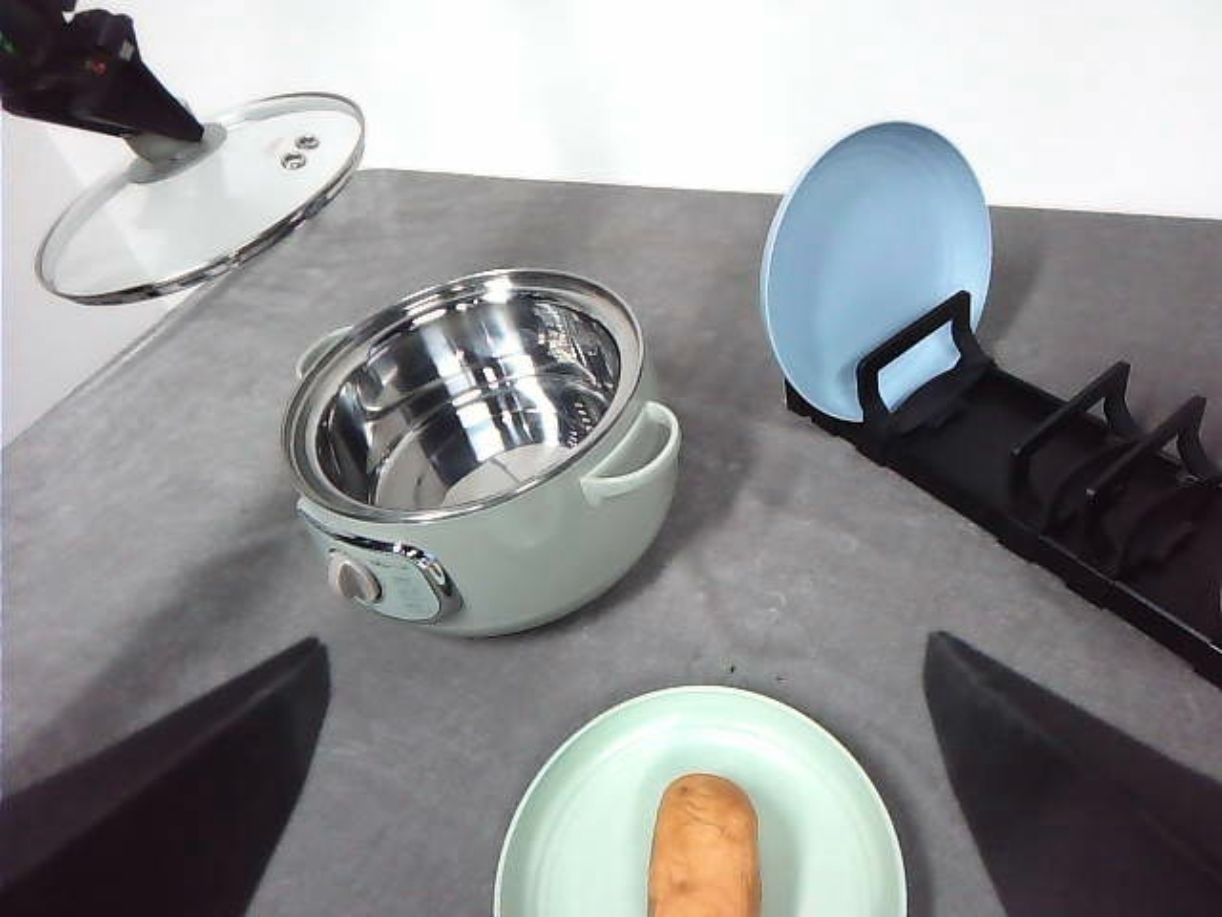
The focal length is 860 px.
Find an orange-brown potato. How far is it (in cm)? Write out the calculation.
Location: (707, 849)
Edges: (653, 845), (757, 845)
Size in the image = 757 − 653 = 104 px
Real size ≈ 4.8 cm
Depth = focal length × real size / size in the image = 860 × 4.8 / 104 = 39.7 cm
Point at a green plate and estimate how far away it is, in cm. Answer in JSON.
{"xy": [575, 854], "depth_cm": 45.7}
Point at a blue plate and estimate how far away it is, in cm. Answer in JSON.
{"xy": [881, 234], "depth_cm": 60.4}
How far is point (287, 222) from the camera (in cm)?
45.3
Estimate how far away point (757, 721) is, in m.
0.478
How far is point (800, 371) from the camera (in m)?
0.587
